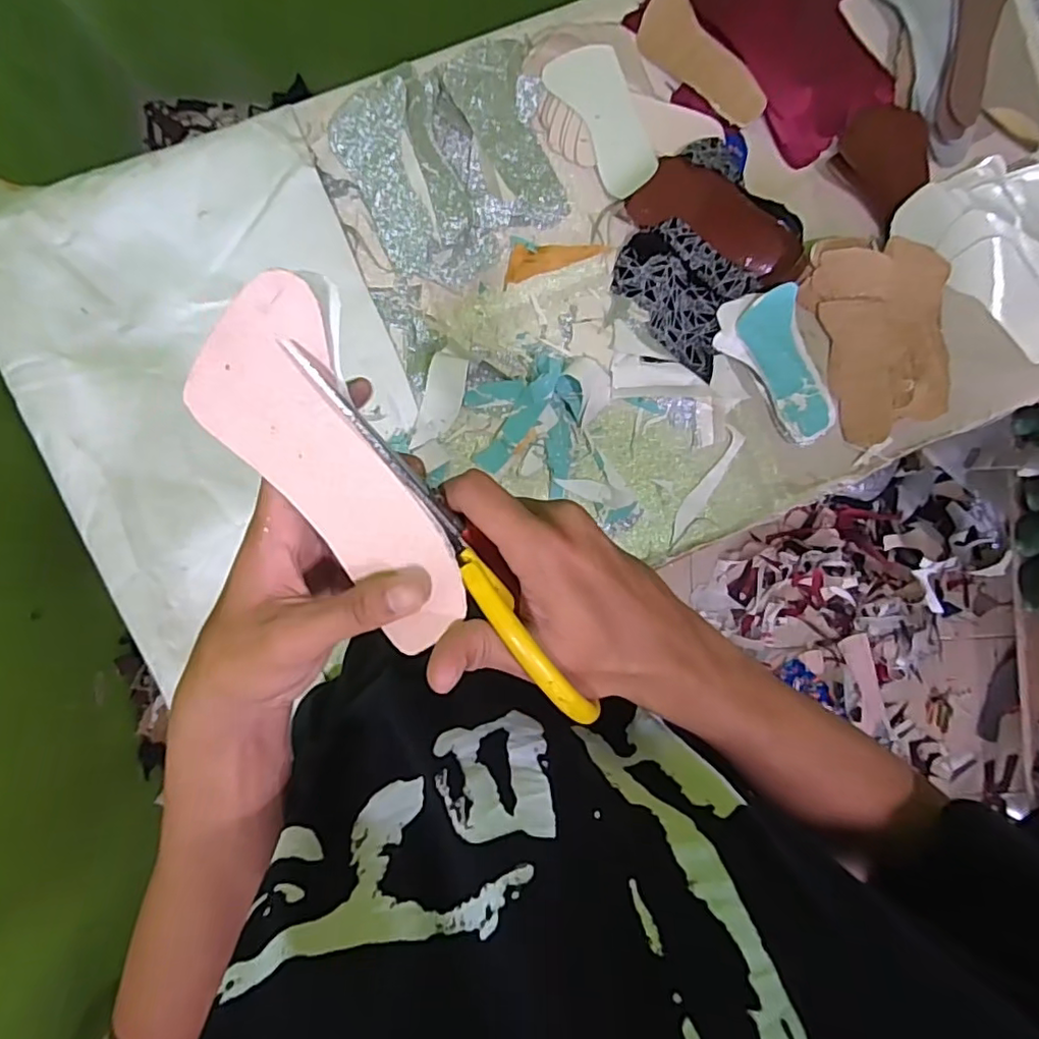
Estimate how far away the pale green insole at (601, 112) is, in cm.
63.9
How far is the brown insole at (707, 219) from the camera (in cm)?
65.9
